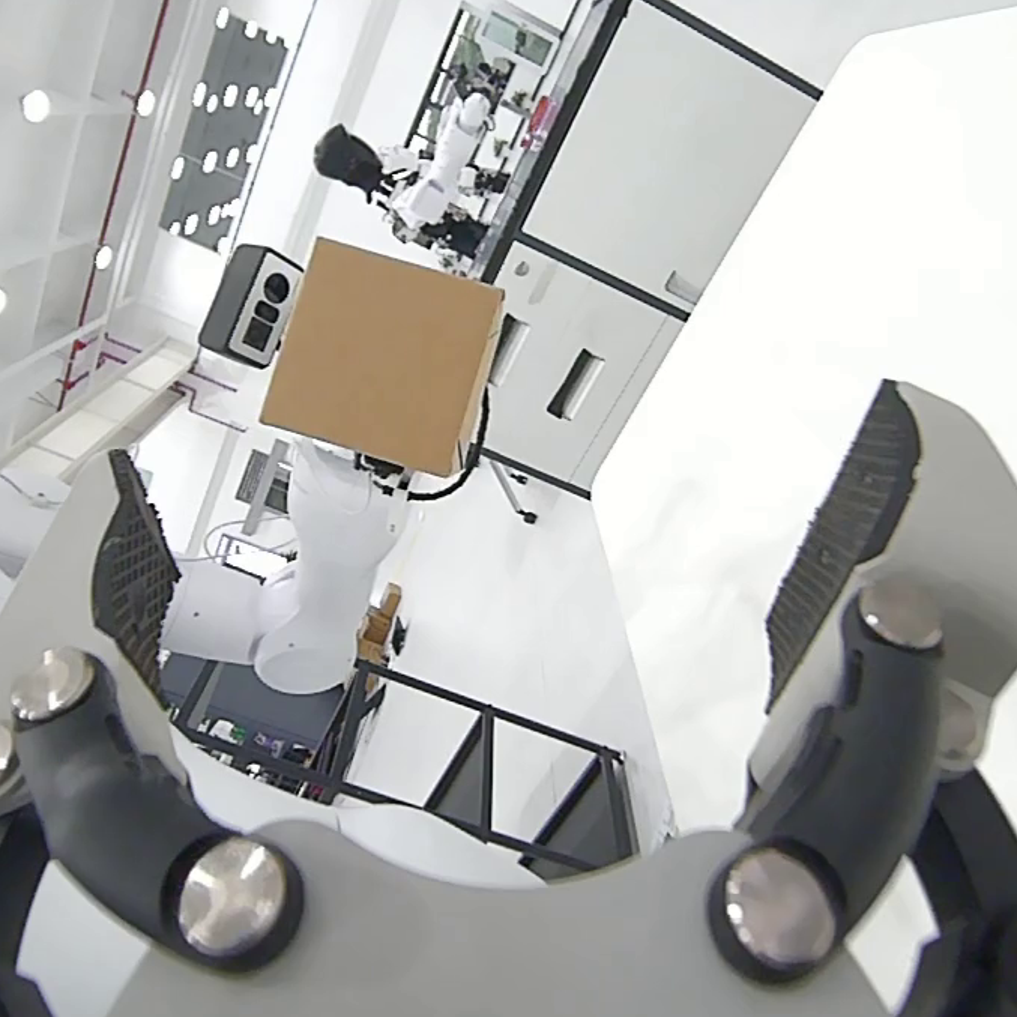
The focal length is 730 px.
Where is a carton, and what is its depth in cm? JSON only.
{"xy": [379, 355], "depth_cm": 28.9}
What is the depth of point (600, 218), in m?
1.06
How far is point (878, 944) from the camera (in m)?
0.32
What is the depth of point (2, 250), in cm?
468.3
